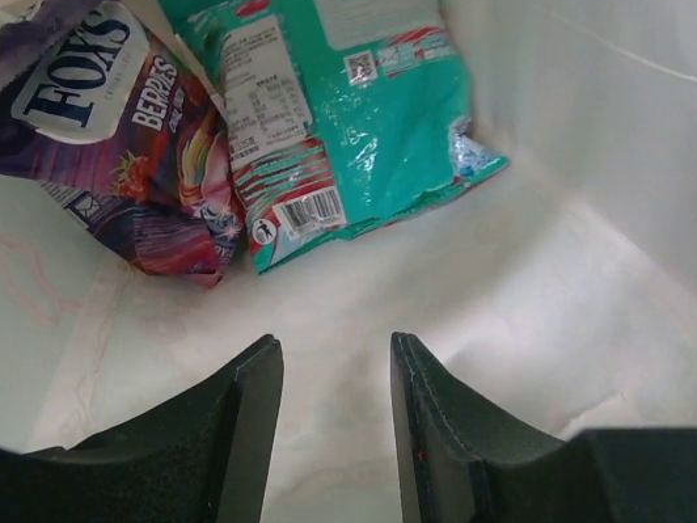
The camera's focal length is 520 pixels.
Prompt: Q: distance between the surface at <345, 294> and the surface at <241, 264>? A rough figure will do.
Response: About 6 cm, straight-line.

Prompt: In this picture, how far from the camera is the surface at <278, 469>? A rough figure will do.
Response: Its depth is about 20 cm.

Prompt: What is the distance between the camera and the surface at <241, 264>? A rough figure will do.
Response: Estimated at 26 cm.

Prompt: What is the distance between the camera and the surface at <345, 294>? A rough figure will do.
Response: 25 cm from the camera.

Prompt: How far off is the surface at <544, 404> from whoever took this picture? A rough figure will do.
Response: The camera is 21 cm from the surface at <544, 404>.

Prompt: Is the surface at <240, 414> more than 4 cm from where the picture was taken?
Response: Yes

